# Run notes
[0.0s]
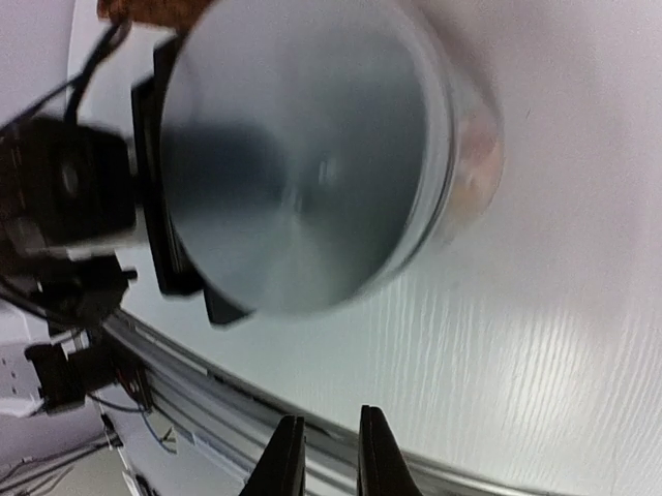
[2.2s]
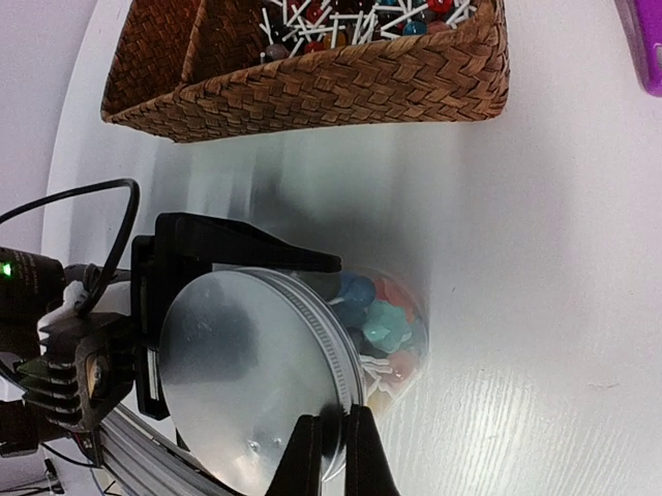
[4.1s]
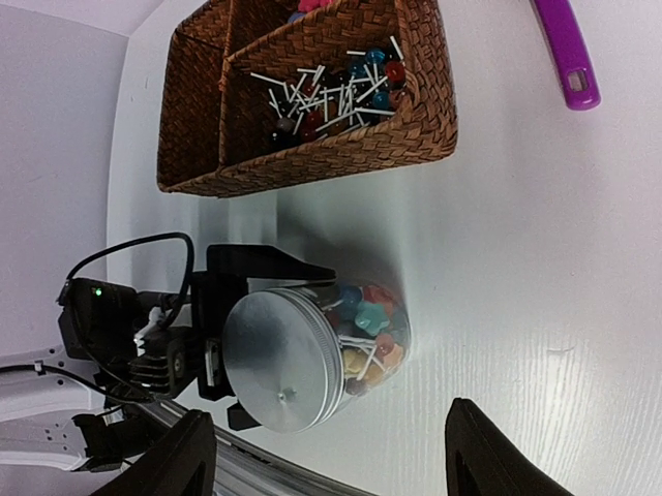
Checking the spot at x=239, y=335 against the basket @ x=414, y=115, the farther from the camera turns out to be the spot at x=239, y=335.
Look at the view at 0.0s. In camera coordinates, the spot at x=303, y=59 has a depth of 6.8 cm.
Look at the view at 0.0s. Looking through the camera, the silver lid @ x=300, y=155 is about 7.5 cm away.
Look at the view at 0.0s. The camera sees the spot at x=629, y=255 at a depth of 10.5 cm.
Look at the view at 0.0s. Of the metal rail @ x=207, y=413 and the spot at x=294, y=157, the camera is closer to the spot at x=294, y=157.
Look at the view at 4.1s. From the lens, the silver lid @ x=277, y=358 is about 18.5 cm away.
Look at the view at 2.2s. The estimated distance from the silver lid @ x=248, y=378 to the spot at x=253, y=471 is 3.6 cm.
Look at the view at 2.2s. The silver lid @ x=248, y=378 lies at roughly 10.7 cm from the camera.
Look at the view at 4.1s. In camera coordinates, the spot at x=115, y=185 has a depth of 59.0 cm.
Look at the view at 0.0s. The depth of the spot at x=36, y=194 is 6.3 cm.
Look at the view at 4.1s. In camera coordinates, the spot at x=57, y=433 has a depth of 34.2 cm.
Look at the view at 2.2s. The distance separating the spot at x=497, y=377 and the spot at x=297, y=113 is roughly 17.1 cm.
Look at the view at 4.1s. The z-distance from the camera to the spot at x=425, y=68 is 18.0 cm.
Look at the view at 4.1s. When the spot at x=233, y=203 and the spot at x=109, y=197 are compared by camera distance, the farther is the spot at x=109, y=197.
